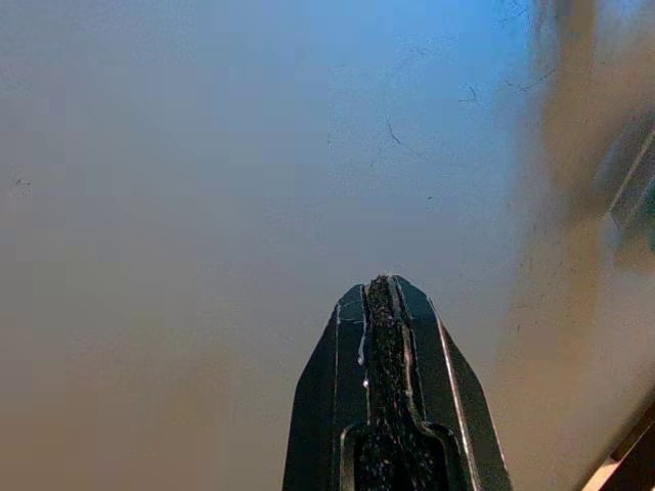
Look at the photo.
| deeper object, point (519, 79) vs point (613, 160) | Point (613, 160) |
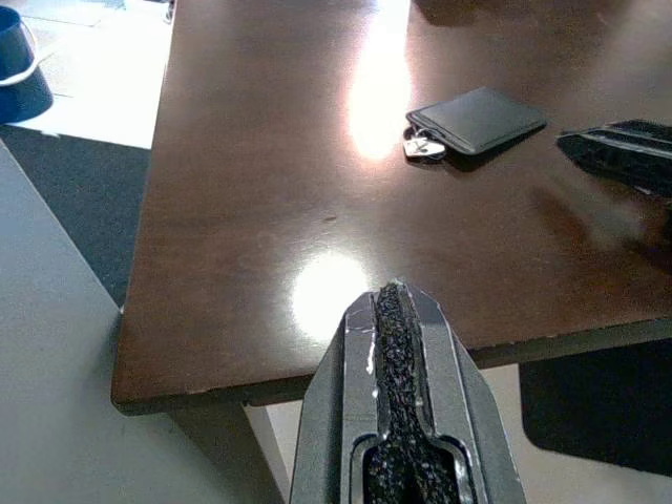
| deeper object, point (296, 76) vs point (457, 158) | Point (296, 76) |
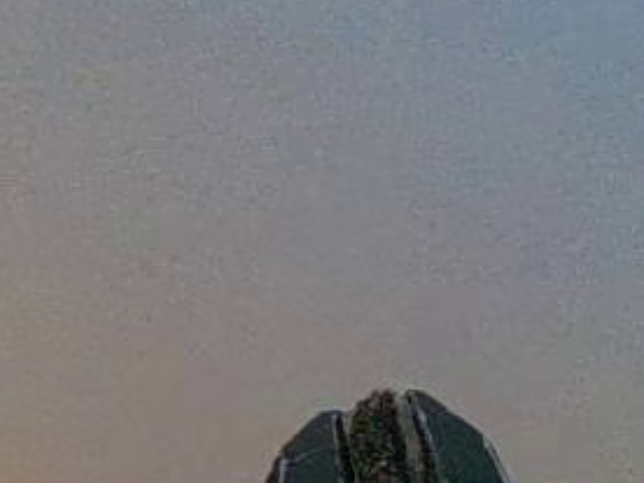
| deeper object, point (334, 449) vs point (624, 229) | Point (624, 229) |
